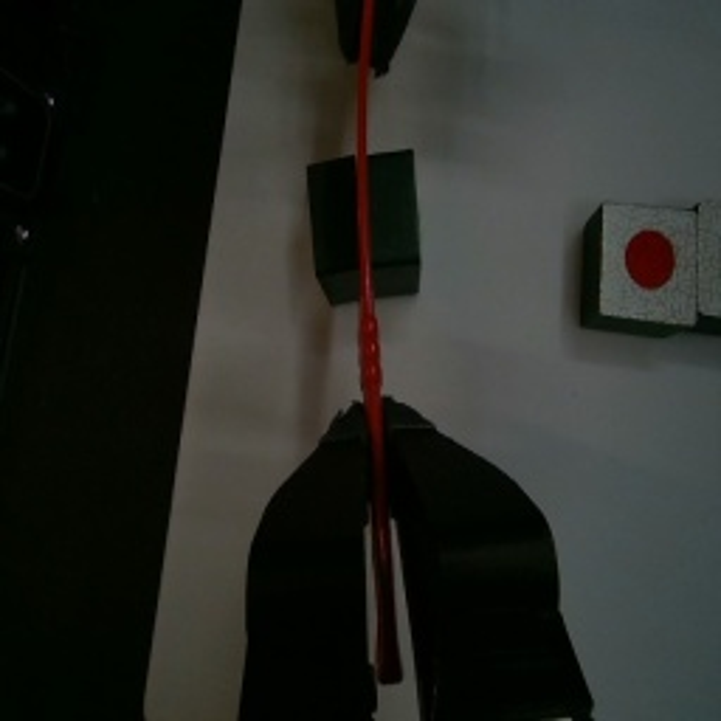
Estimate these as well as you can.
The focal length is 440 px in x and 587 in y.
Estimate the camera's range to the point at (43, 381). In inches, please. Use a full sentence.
The point at (43, 381) is at a depth of 7 inches.
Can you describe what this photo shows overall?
A black gripper holds a thin red strand over a pale surface, and another dark tip is at the top of the view. A dark green block lies beneath the strand, and more blocks with whitish tops are at the right side. The left side of the view is mostly black.
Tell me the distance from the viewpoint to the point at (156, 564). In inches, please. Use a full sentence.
The distance from the camera to the point at (156, 564) is 7 inches.
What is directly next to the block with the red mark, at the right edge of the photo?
Another block with a whitish top is next to it, partly cut off by the edge.
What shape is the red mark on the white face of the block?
The red mark is round.
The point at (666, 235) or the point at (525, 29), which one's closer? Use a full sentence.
Of the point at (525, 29) and the point at (666, 235), the shallower in depth is the point at (666, 235).
